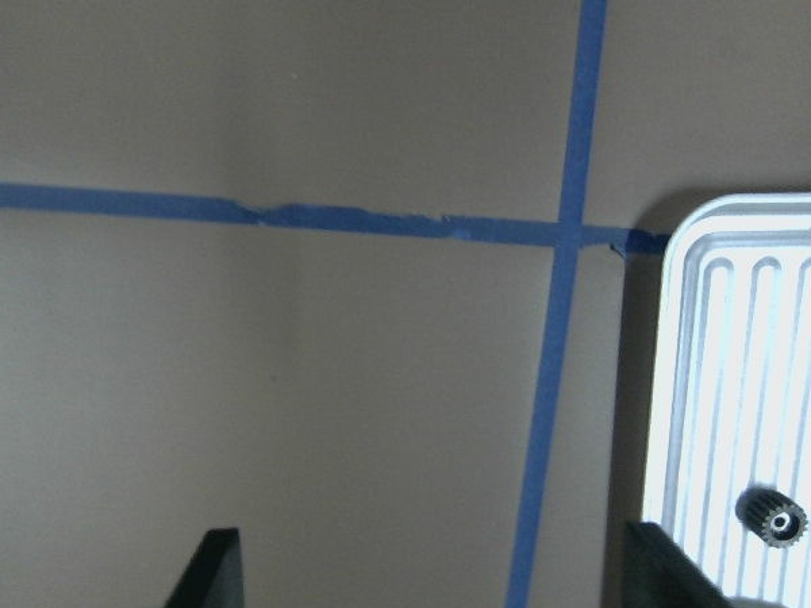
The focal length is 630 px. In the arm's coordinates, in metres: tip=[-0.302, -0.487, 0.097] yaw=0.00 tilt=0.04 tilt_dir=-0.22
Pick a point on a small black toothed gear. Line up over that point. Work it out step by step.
Small black toothed gear: at (767, 512)
Where the gripper would land: (400, 417)
Error right in the picture ≈ 0.158 m
Error up in the picture ≈ -0.045 m
Picture right, in the arm's axes = (cos(yaw), sin(yaw)) = (cos(0.00), sin(0.00)) = (1.000, 0.000)
Picture up, in the arm's axes = (-sin(yaw), cos(yaw)) = (0.000, 1.000)
Move = error right × picture right + error up × picture up = 0.158 × (1.000, 0.000) + (-0.045) × (0.000, 1.000) = (0.158, -0.045) m
Goal = tip + move = (-0.302, -0.487) + (0.158, -0.045) = (-0.144, -0.532) m
Length of the move = √(0.158² + (-0.045)²) = 0.164 m
Lined up before the move (within 0.02 m)? 0.164 ≥ 0.02, so no
